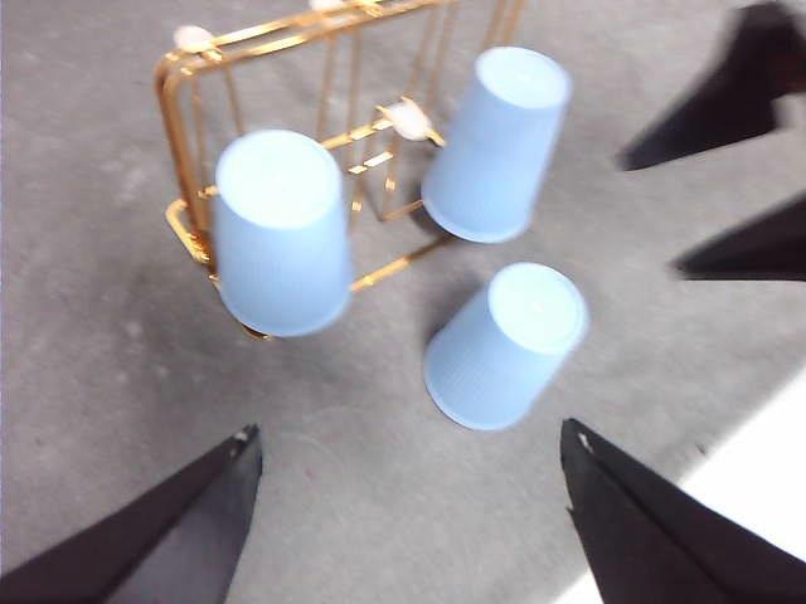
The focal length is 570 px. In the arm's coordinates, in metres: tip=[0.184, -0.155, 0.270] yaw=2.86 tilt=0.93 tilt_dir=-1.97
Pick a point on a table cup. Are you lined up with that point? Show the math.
Table cup: pixel (505, 346)
Spot straight below the gripper: (347, 583)
Offset right in the picture ≈ 0.072 m
Offset up in the picture ≈ 0.102 m
Picture right, in the arm's axes = (cos(yaw), sin(yaw)) = (cos(2.86), sin(2.86)) = (-0.961, 0.278)
Picture up, in the arm's axes = (-sin(yaw), cos(yaw)) = (-0.278, -0.961)
Move = offset right × picture right + offset up × picture up = 0.072 × (-0.961, 0.278) + 0.102 × (-0.278, -0.961) = (-0.098, -0.078) m
New position = tip + move = (0.184, -0.155) + (-0.098, -0.078) = (0.086, -0.233) m
Length of the move = √((-0.098)² + (-0.078)²) = 0.125 m
Lined up (within 0.02 m)? 0.125 ≥ 0.02, so no
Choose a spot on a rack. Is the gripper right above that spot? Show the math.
Rack: pixel (174, 120)
Spot straight below the gripper: (347, 583)
Offset right in the picture ≈ -0.105 m
Offset up in the picture ≈ 0.185 m
Picture right, in the arm's axes = (cos(yaw), sin(yaw)) = (cos(2.86), sin(2.86)) = (-0.961, 0.278)
Picture up, in the arm's axes = (-sin(yaw), cos(yaw)) = (-0.278, -0.961)
Move = offset right × picture right + offset up × picture up = -0.105 × (-0.961, 0.278) + 0.185 × (-0.278, -0.961) = (0.049, -0.207) m
New position = tip + move = (0.184, -0.155) + (0.049, -0.207) = (0.233, -0.362) m
Length of the move = √(0.049² + (-0.207)²) = 0.213 m
Lined up (within 0.02 m)? 0.213 ≥ 0.02, so no
